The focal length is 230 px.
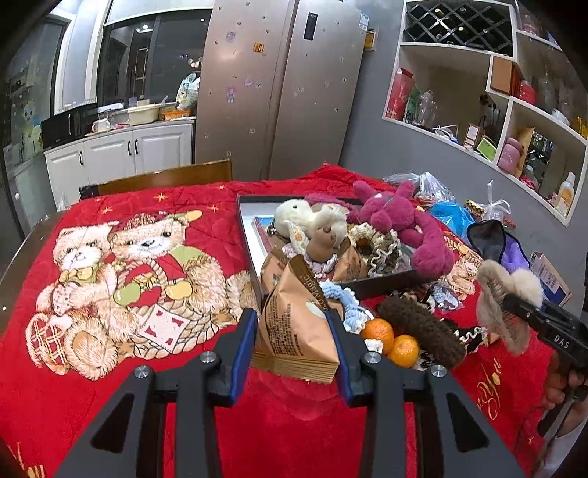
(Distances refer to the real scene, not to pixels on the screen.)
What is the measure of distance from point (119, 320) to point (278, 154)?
1.24m

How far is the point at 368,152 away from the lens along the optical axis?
3.902 feet

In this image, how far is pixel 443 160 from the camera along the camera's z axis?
0.75m

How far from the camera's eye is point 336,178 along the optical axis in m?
0.59

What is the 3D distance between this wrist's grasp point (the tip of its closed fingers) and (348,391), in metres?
0.07

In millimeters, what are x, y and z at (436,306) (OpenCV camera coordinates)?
(220, 80, 279)

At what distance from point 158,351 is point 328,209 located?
27.0 cm

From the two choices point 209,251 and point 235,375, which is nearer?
point 235,375

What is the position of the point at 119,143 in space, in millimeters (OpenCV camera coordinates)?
(-1207, -780, 1123)

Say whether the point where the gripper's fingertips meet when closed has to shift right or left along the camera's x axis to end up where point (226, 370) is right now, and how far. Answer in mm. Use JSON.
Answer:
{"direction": "left", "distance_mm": 23}

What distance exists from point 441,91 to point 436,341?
4.237 ft

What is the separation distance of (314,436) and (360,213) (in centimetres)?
32.3

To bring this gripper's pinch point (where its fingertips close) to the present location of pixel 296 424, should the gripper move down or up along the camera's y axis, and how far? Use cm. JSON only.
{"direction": "down", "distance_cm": 10.8}

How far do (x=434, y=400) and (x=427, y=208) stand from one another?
0.66 metres

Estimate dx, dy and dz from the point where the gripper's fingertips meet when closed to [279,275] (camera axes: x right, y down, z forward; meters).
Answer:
(-0.010, -0.011, 0.108)

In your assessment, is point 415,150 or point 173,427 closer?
point 173,427

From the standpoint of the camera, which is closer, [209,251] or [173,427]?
[173,427]

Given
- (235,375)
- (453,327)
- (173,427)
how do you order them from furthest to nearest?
(453,327) > (173,427) > (235,375)

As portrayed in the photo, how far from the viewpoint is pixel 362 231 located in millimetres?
307

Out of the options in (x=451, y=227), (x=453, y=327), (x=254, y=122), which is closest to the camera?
(x=453, y=327)

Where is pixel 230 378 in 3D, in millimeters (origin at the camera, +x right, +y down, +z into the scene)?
(-21, 45, 70)

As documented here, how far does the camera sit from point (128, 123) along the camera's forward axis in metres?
1.15

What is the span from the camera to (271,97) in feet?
3.29

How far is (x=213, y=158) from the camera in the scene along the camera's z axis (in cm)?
112.9

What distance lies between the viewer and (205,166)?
1.842 feet

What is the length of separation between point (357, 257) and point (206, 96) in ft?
3.72

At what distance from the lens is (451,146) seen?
0.69 m
